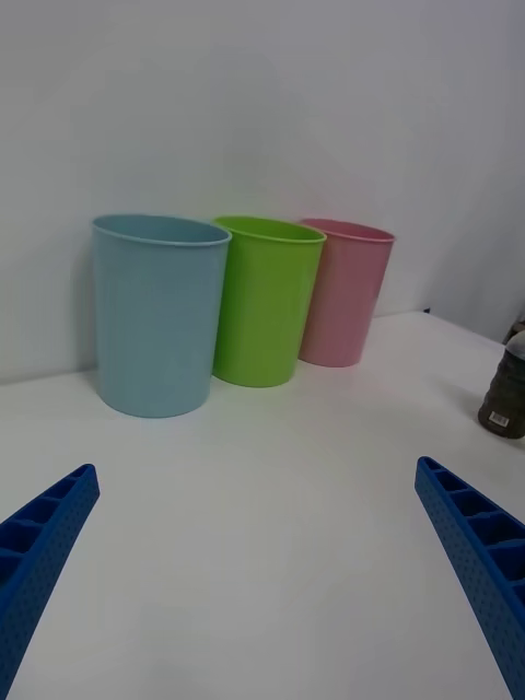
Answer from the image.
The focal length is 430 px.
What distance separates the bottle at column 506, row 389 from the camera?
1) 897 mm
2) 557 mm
2
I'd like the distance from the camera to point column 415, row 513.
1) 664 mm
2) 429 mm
2
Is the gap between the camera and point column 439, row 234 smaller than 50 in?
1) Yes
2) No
1
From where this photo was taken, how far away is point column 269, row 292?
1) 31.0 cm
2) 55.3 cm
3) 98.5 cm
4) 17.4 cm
2
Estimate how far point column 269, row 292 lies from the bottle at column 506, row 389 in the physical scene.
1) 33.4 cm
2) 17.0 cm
1
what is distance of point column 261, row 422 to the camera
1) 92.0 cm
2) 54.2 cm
2
